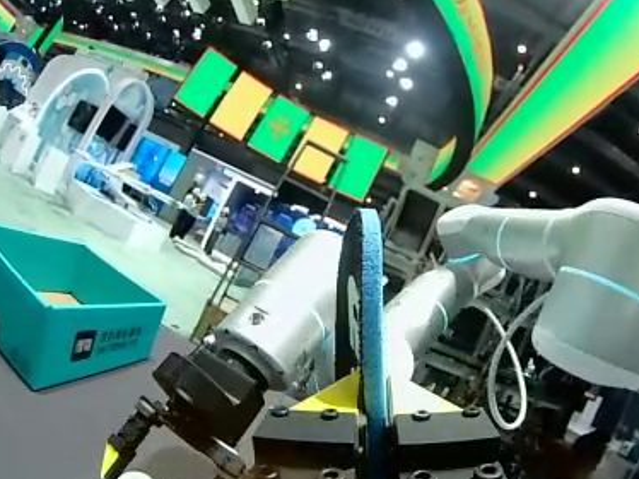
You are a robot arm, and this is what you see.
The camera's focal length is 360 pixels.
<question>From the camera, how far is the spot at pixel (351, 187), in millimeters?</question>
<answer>That's 6892 mm.</answer>
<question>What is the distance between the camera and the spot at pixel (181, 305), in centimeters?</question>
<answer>About 385.7 cm from the camera.</answer>
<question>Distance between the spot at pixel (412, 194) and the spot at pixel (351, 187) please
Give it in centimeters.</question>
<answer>That's roughly 469.8 cm.</answer>
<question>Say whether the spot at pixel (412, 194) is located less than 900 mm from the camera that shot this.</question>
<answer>No</answer>
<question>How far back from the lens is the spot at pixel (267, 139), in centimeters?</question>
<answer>Close to 702.3 cm.</answer>
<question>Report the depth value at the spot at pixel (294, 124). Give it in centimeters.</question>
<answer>It's roughly 706.8 cm from the lens.</answer>
